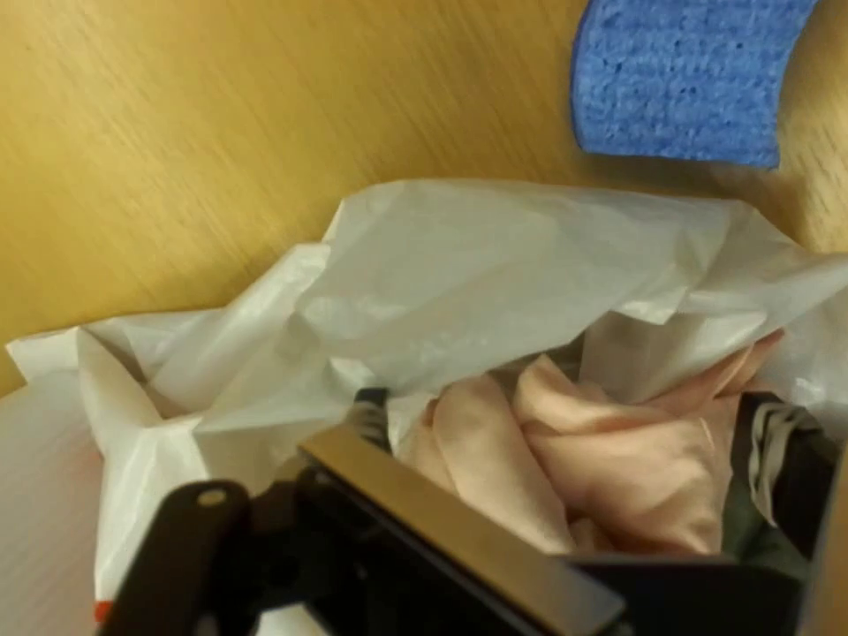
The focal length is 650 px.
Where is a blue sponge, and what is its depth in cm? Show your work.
Position in the image: (679, 60)
Opposite edges: (572, 65), (781, 82)
Size in the image = sqrt((781 - 572)**2 + (82 - 65)**2) = 210 px
Physical size ~ 6.2 cm
Depth = focal length * physical size / size in the image = 650 * 6.2 / 210 = 19.2 cm
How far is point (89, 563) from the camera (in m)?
0.28
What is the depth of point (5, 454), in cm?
28.0
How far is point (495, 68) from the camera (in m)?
0.23
